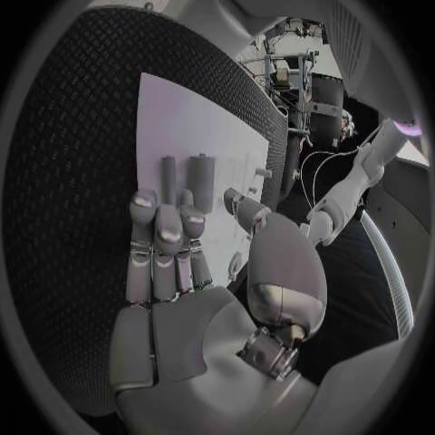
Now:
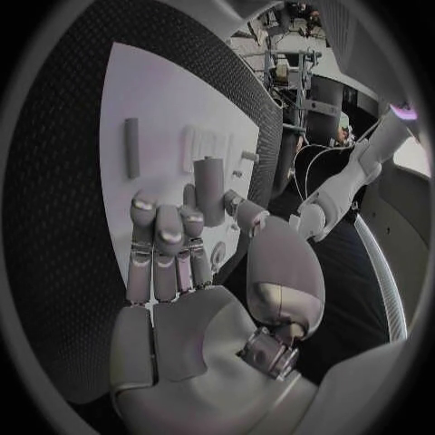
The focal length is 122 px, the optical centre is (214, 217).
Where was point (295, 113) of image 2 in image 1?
[298, 117]
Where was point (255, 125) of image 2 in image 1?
[264, 139]
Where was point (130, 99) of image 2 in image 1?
[162, 133]
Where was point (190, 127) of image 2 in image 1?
[214, 154]
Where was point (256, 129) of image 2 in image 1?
[266, 143]
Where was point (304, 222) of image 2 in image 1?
[313, 229]
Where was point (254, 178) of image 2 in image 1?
[264, 189]
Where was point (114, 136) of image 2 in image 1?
[149, 170]
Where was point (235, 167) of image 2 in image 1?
[250, 183]
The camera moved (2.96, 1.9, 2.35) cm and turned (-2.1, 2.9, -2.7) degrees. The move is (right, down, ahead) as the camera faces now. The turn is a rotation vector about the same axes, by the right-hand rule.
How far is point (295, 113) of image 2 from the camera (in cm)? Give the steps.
In image 1: (298, 117)
Lens distortion: too large to triangulate
Depth ≈ 85.5 cm
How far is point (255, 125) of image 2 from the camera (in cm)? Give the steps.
In image 1: (264, 139)
Lens distortion: too large to triangulate
Depth ≈ 31.2 cm
